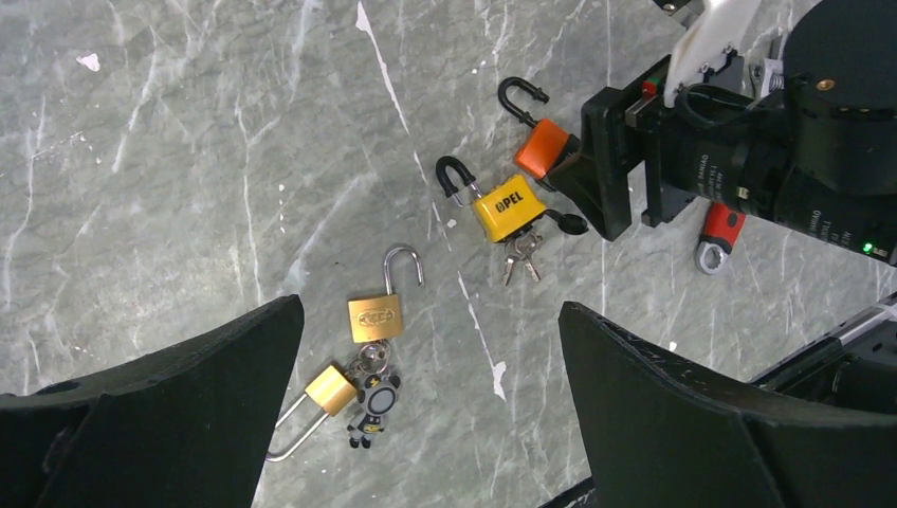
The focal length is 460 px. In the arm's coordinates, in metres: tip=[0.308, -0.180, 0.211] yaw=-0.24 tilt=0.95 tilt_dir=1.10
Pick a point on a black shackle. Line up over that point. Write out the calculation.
Black shackle: pixel (512, 82)
Going straight down, the gripper lands at: (356, 286)
Offset right in the picture: about 0.118 m
Offset up in the picture: about 0.165 m
Picture right, in the arm's axes = (cos(yaw), sin(yaw)) = (cos(-0.24), sin(-0.24)) = (0.971, -0.238)
Picture up, in the arm's axes = (-sin(yaw), cos(yaw)) = (0.238, 0.971)
Move = offset right * picture right + offset up * picture up = 0.118 * (0.971, -0.238) + 0.165 * (0.238, 0.971) = (0.154, 0.132) m
Target = tip + move = (0.308, -0.180) + (0.154, 0.132) = (0.462, -0.048) m
Length of the move = sqrt(0.154^2 + 0.132^2) = 0.203 m
Lined up before moving (within 0.02 m)? 0.203 >= 0.02, so no
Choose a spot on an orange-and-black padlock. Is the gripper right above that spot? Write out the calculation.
Orange-and-black padlock: pixel (549, 145)
Going straight down, the gripper lands at: (356, 286)
Offset right in the picture: about 0.145 m
Offset up in the picture: about 0.112 m
Picture right, in the arm's axes = (cos(yaw), sin(yaw)) = (cos(-0.24), sin(-0.24)) = (0.971, -0.238)
Picture up, in the arm's axes = (-sin(yaw), cos(yaw)) = (0.238, 0.971)
Move = offset right * picture right + offset up * picture up = 0.145 * (0.971, -0.238) + 0.112 * (0.238, 0.971) = (0.167, 0.074) m
Target = tip + move = (0.308, -0.180) + (0.167, 0.074) = (0.475, -0.106) m
Length of the move = sqrt(0.167^2 + 0.074^2) = 0.183 m
Lined up (within 0.02 m)? 0.183 >= 0.02, so no
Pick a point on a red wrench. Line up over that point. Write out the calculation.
Red wrench: pixel (724, 224)
Going straight down, the gripper lands at: (356, 286)
Offset right in the picture: about 0.333 m
Offset up in the picture: about 0.058 m
Picture right, in the arm's axes = (cos(yaw), sin(yaw)) = (cos(-0.24), sin(-0.24)) = (0.971, -0.238)
Picture up, in the arm's axes = (-sin(yaw), cos(yaw)) = (0.238, 0.971)
Move = offset right * picture right + offset up * picture up = 0.333 * (0.971, -0.238) + 0.058 * (0.238, 0.971) = (0.337, -0.023) m
Target = tip + move = (0.308, -0.180) + (0.337, -0.023) = (0.645, -0.203) m
Length of the move = sqrt(0.337^2 + (-0.023)^2) = 0.338 m
Lined up before moving (within 0.02 m)? 0.338 >= 0.02, so no
